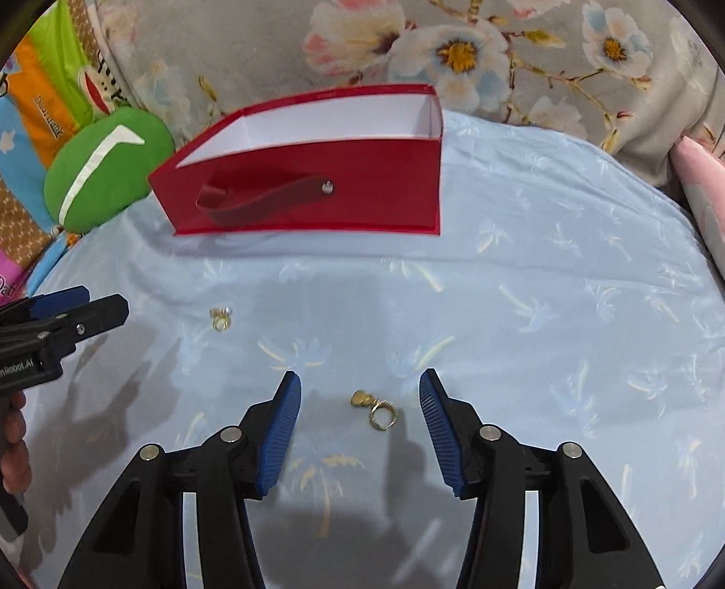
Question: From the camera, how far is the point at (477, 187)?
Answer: 32.1 centimetres.

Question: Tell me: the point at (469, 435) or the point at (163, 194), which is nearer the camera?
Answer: The point at (469, 435).

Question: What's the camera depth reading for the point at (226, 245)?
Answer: 27.7 centimetres.

